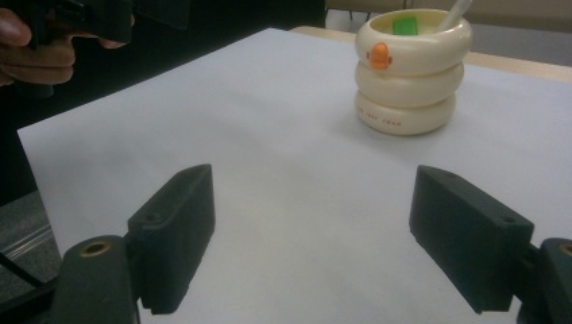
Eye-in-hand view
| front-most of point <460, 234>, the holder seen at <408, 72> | point <460, 234> |
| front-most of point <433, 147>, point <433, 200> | point <433, 200> |
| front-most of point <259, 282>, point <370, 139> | point <259, 282> |
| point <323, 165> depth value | 11 inches |
